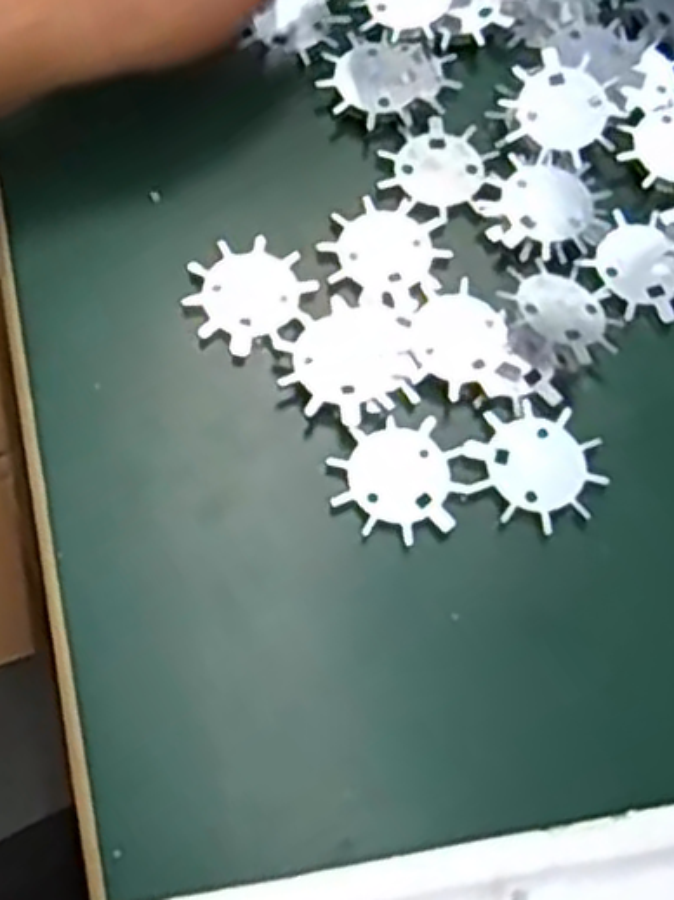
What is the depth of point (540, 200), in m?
0.371
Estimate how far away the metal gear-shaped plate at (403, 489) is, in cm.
34.1
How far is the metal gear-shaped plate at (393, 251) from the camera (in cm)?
37.1
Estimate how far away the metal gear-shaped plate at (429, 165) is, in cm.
38.4
